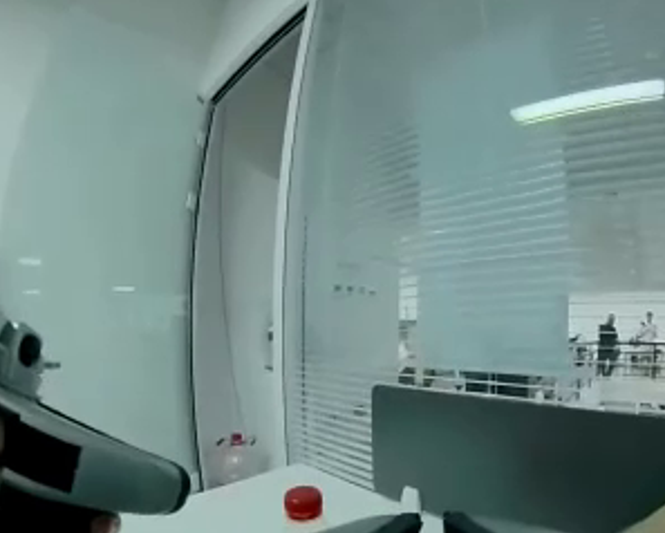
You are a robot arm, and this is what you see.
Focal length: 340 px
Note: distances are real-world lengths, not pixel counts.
| spatial distance pixel x=301, y=162 to pixel x=489, y=238 | 676 mm. |
| depth order pixel x=498, y=216 vs pixel x=301, y=162 - farther | Pixel x=301, y=162. |
| pixel x=433, y=406 distance from viewpoint | 535 mm. |
